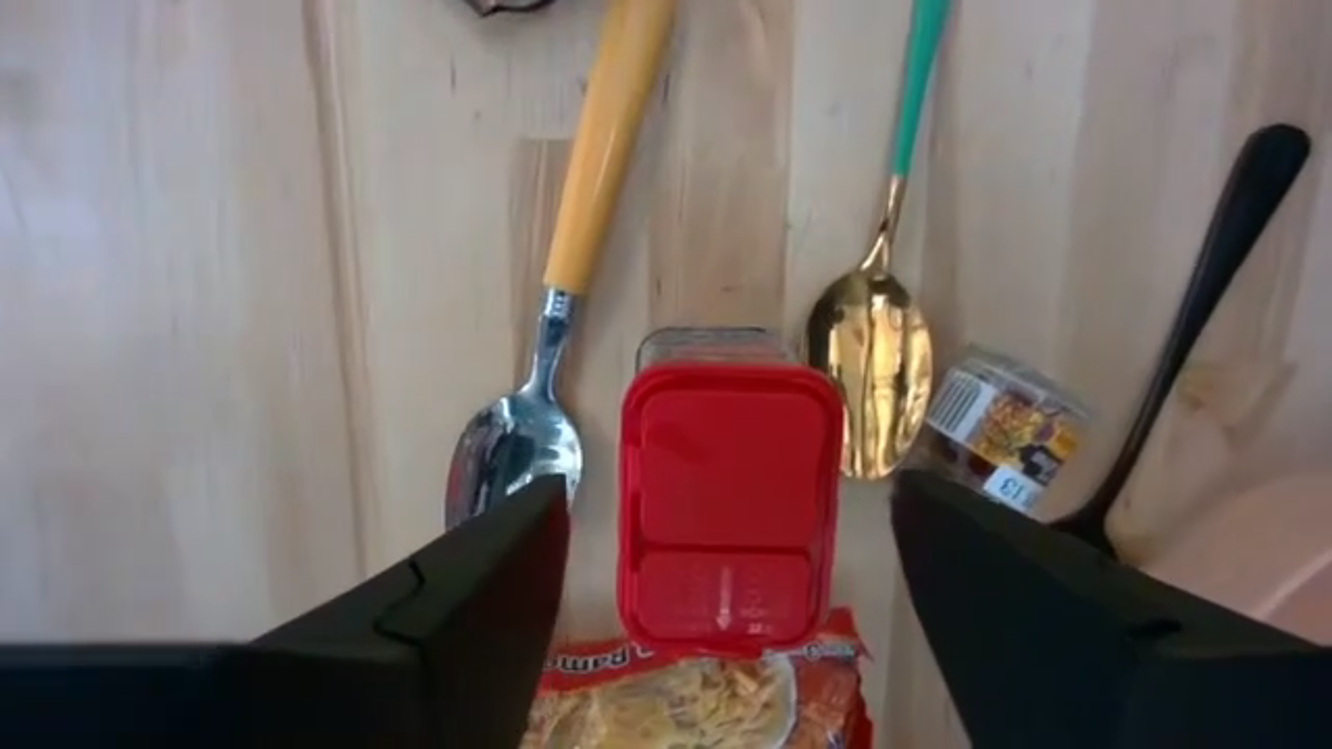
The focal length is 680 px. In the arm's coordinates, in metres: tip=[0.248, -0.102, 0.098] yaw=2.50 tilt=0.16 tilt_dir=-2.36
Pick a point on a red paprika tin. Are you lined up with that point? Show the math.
Red paprika tin: at (731, 506)
Spot straight below the gripper: (717, 444)
Gap right in the picture ≈ 0.003 m
Gap up in the picture ≈ -0.014 m
Picture right, in the arm's axes = (cos(yaw), sin(yaw)) = (cos(2.50), sin(2.50)) = (-0.801, 0.598)
Picture up, in the arm's axes = (-sin(yaw), cos(yaw)) = (-0.598, -0.801)
Move = gap right · picture right + gap up · picture up = 0.003 · (-0.801, 0.598) + (-0.014) · (-0.598, -0.801) = (0.006, 0.013) m
Target = tip + move = (0.248, -0.102) + (0.006, 0.013) = (0.254, -0.089) m
Length of the move = √(0.006² + 0.013²) = 0.014 m
Lined up (within 0.02 m)? 0.014 < 0.02, so yes
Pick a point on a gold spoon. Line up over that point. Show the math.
Gold spoon: at (871, 342)
Spot straight below the gripper: (717, 444)
Gap right in the picture ≈ 0.050 m
Gap up in the picture ≈ 0.014 m
Picture right, in the arm's axes = (cos(yaw), sin(yaw)) = (cos(2.50), sin(2.50)) = (-0.801, 0.598)
Picture up, in the arm's axes = (-sin(yaw), cos(yaw)) = (-0.598, -0.801)
Move = gap right · picture right + gap up · picture up = 0.050 · (-0.801, 0.598) + 0.014 · (-0.598, -0.801) = (-0.048, 0.019) m
Target = tip + move = (0.248, -0.102) + (-0.048, 0.019) = (0.200, -0.083) m
Length of the move = √((-0.048)² + 0.019²) = 0.052 m
Already lined up (within 0.02 m)? 0.052 ≥ 0.02, so no
